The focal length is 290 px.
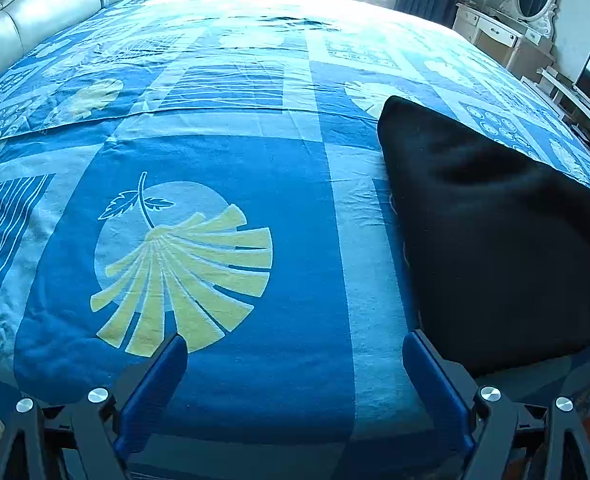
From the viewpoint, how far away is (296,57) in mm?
414

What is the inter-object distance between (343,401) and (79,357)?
15.3 centimetres

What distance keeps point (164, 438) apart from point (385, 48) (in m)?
0.745

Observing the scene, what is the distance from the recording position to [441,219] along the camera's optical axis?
19.3 cm

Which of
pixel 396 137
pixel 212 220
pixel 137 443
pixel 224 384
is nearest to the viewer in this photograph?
pixel 137 443

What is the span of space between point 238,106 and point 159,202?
0.502 feet

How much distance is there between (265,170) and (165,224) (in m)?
0.091

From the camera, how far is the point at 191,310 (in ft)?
0.512

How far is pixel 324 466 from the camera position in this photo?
0.454 feet

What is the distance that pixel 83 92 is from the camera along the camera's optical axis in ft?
1.054

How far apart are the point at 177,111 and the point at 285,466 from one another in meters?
0.334

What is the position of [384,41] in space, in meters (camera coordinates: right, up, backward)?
(0.225, 0.503, -0.594)

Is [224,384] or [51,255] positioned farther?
[51,255]

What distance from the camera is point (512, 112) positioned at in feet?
1.526

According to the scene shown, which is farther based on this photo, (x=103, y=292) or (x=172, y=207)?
(x=172, y=207)

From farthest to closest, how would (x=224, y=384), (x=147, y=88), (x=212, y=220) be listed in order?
1. (x=147, y=88)
2. (x=212, y=220)
3. (x=224, y=384)

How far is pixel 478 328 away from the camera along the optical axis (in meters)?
0.152

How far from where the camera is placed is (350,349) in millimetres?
155

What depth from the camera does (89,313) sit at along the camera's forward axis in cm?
14.3

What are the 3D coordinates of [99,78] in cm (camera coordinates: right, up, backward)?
(-31.9, 27.1, -35.0)

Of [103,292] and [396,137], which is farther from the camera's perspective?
[396,137]

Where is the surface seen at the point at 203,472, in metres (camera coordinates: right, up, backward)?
(-0.057, -0.144, -0.134)

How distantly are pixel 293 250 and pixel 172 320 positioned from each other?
0.087m
